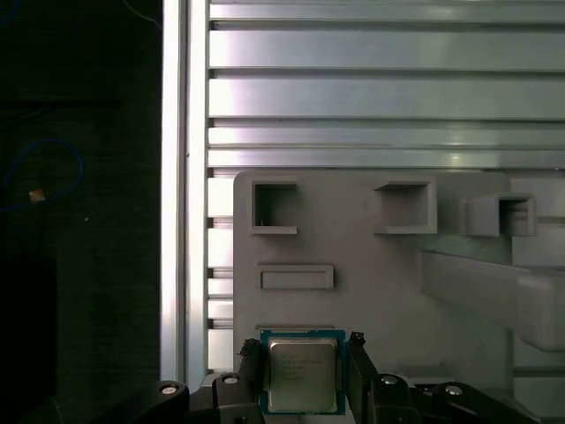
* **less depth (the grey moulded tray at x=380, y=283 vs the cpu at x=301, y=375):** the cpu
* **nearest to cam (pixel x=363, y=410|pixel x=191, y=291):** pixel x=363, y=410
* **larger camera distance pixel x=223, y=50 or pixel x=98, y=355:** pixel x=98, y=355
